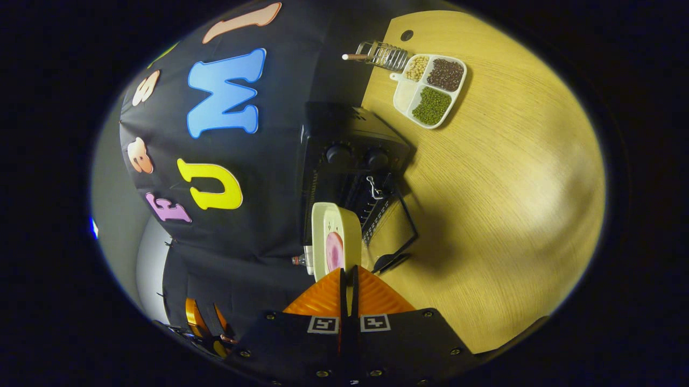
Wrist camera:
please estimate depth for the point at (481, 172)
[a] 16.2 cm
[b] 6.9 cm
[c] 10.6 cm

a

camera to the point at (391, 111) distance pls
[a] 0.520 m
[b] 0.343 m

b

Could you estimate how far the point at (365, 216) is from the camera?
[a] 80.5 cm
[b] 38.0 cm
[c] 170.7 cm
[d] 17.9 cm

b

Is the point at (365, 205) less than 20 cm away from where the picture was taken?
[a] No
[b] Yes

a

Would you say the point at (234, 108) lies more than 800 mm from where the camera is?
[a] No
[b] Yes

a

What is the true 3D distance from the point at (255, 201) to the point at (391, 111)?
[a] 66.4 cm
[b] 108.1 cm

a

